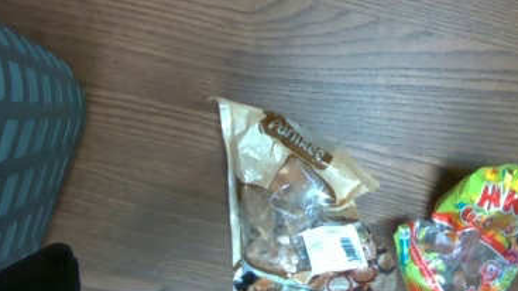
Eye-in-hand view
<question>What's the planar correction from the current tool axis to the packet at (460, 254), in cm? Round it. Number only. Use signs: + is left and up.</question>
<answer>[-13, -22]</answer>
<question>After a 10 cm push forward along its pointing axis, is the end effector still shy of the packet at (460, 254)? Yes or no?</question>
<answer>yes</answer>
